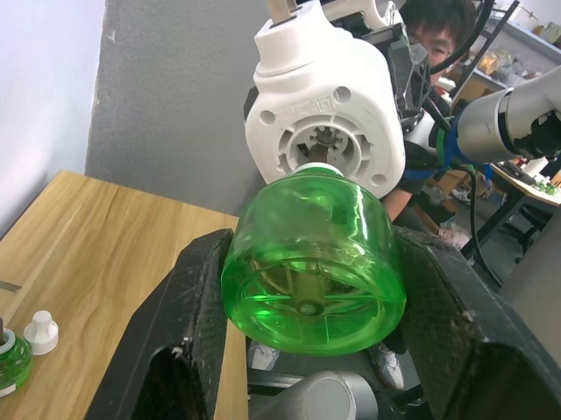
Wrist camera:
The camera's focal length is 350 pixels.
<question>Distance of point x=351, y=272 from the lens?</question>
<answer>approximately 0.073 m</answer>
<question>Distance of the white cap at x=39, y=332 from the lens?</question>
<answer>approximately 0.294 m</answer>
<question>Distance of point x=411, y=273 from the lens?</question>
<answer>approximately 0.079 m</answer>
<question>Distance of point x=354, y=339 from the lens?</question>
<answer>approximately 0.084 m</answer>
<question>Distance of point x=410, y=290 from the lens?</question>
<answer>approximately 0.079 m</answer>
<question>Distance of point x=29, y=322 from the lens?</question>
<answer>approximately 0.321 m</answer>
